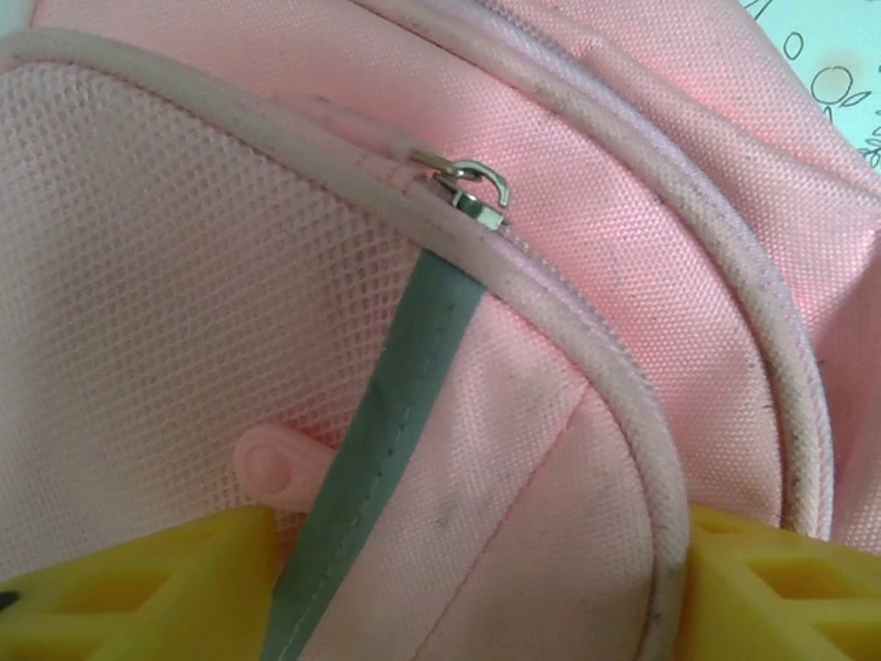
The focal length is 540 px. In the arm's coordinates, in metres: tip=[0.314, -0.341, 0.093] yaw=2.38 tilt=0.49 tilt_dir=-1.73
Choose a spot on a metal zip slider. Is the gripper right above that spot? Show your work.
Metal zip slider: at (450, 172)
Where the gripper would land: (455, 527)
Gap right in the picture ≈ 0.002 m
Gap up in the picture ≈ 0.060 m
Picture right, in the arm's axes = (cos(yaw), sin(yaw)) = (cos(2.38), sin(2.38)) = (-0.724, 0.690)
Picture up, in the arm's axes = (-sin(yaw), cos(yaw)) = (-0.690, -0.724)
Move = gap right × picture right + gap up × picture up = 0.002 × (-0.724, 0.690) + 0.060 × (-0.690, -0.724) = (-0.043, -0.042) m
Goal = tip + move = (0.314, -0.341) + (-0.043, -0.042) = (0.271, -0.383) m
Length of the move = √((-0.043)² + (-0.042)²) = 0.060 m
Lined up (within 0.02 m)? 0.060 ≥ 0.02, so no
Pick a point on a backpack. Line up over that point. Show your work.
Backpack: at (485, 285)
Where the gripper would land: (455, 527)
Gap right in the picture ≈ 0.010 m
Gap up in the picture ≈ 0.041 m
Picture right, in the arm's axes = (cos(yaw), sin(yaw)) = (cos(2.38), sin(2.38)) = (-0.724, 0.690)
Picture up, in the arm's axes = (-sin(yaw), cos(yaw)) = (-0.690, -0.724)
Move = gap right × picture right + gap up × picture up = 0.010 × (-0.724, 0.690) + 0.041 × (-0.690, -0.724) = (-0.036, -0.023) m
Goal = tip + move = (0.314, -0.341) + (-0.036, -0.023) = (0.278, -0.364) m
Length of the move = √((-0.036)² + (-0.023)²) = 0.043 m
Lined up to begin with (within 0.02 m)? 0.043 ≥ 0.02, so no
